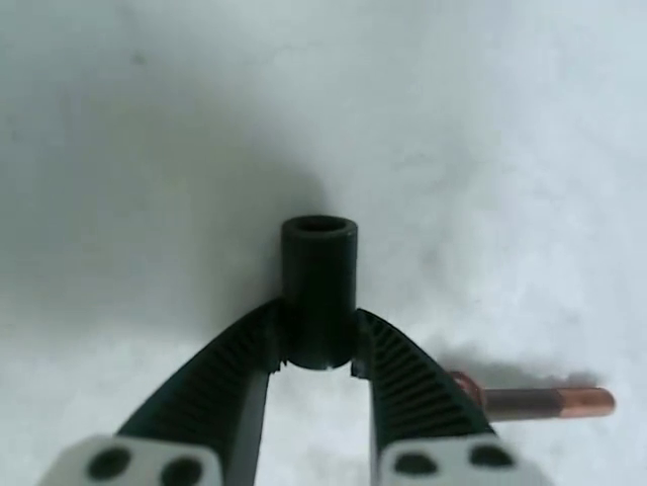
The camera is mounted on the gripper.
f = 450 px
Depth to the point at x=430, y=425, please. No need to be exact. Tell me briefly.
The distance between the lens and the point at x=430, y=425 is 0.09 m.

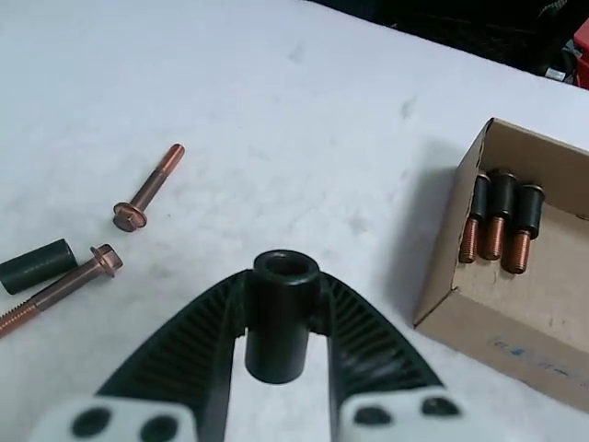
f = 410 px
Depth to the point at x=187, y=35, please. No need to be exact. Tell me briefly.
The distance between the lens and the point at x=187, y=35 is 0.39 m.

